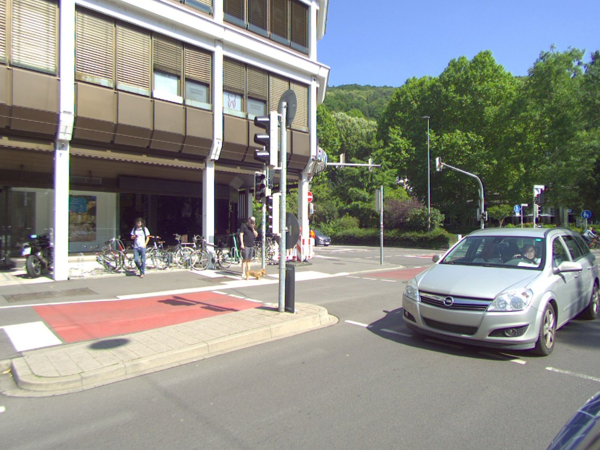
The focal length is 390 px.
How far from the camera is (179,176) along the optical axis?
608 inches

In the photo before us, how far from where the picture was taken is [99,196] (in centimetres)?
1423

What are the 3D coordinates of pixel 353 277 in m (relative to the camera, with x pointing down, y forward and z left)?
(1.59, 12.26, -1.65)

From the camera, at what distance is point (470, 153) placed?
77380mm

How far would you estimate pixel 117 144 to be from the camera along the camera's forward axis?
11278mm

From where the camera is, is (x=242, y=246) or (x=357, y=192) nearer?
(x=242, y=246)

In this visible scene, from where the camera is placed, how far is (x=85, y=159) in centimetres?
1289

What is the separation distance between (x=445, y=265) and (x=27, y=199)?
14.1 metres

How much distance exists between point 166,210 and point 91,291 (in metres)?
16.8

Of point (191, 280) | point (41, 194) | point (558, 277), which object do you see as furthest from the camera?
point (41, 194)

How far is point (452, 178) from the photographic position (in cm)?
7505

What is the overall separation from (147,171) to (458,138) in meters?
64.3

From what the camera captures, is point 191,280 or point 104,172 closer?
point 191,280

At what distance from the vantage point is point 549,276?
528 centimetres

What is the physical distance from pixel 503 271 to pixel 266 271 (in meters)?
9.08

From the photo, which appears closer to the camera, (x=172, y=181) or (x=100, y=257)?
(x=100, y=257)

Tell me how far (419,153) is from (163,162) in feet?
232

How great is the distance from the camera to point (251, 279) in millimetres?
11494

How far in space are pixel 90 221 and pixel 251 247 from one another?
666 centimetres

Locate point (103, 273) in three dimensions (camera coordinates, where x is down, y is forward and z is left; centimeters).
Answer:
(140, 1131, 587)

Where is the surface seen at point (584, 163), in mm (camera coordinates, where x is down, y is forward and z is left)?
(-5207, 35221, -24735)

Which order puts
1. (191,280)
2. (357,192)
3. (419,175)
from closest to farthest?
(191,280), (357,192), (419,175)

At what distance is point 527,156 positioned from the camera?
58962mm
